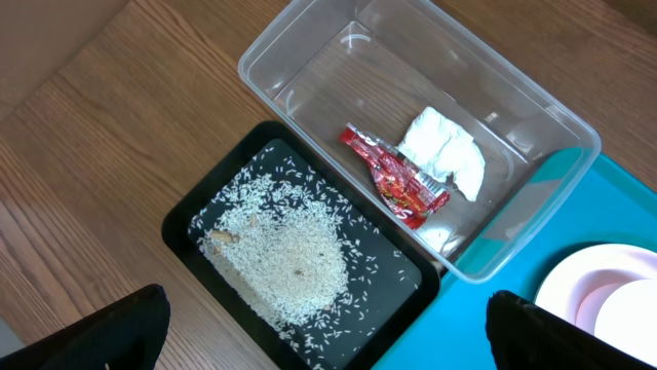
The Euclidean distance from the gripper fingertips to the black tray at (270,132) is 344 mm.
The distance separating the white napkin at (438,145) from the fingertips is 312 mm.
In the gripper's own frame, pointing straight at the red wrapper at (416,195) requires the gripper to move down.
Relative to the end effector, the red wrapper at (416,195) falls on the right.
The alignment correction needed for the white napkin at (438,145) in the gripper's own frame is 121 mm to the right and 50 mm down.
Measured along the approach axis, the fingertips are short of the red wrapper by 250 mm.
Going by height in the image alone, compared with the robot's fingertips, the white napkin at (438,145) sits higher.
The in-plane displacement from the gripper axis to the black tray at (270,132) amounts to 74 mm to the left and 50 mm down.
